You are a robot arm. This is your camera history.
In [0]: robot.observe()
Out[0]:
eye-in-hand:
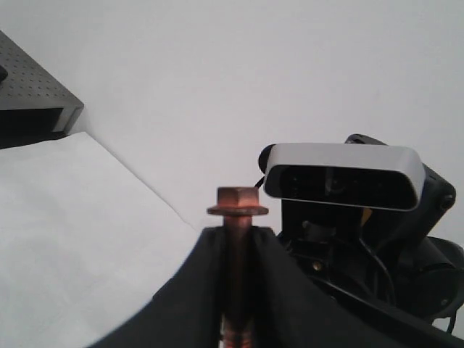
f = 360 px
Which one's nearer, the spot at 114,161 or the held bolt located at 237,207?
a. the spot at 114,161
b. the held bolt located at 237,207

b

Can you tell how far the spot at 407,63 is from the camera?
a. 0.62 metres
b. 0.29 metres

a

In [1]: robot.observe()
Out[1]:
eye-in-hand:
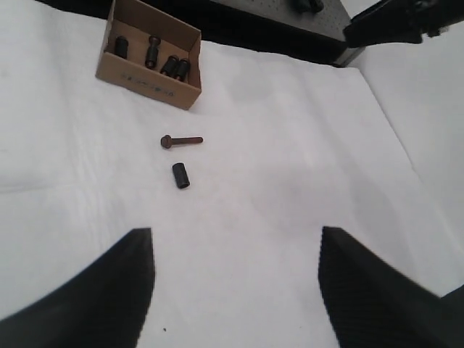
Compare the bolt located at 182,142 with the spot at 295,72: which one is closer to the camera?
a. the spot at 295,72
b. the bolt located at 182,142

b

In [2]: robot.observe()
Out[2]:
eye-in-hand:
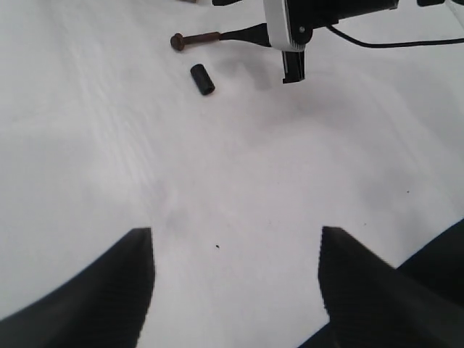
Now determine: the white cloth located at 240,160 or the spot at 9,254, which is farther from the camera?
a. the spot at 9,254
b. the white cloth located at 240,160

b

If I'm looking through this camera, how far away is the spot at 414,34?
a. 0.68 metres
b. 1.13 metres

a

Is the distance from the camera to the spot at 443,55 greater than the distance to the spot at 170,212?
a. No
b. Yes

b

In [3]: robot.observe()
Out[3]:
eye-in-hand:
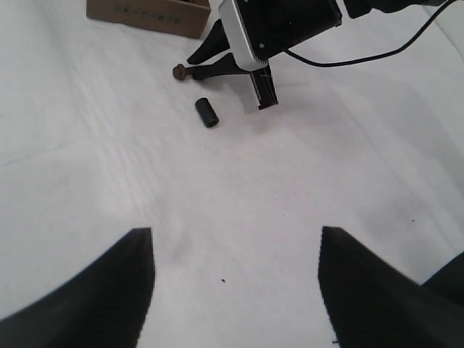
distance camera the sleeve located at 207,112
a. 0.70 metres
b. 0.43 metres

b

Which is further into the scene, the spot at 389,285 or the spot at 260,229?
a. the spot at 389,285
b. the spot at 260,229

b

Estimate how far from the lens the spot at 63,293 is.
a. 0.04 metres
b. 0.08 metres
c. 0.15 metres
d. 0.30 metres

b

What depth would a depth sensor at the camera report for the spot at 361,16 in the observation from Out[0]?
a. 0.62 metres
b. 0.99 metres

a

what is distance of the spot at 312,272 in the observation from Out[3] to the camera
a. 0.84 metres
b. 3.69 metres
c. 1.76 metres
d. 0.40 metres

d

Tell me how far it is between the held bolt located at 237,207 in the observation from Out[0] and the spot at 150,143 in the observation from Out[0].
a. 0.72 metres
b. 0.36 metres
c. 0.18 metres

a

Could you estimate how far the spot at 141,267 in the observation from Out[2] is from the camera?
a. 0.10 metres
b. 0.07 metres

a

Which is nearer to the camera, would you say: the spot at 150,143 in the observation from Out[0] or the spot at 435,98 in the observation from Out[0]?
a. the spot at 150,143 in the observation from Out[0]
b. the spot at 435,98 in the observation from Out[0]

b

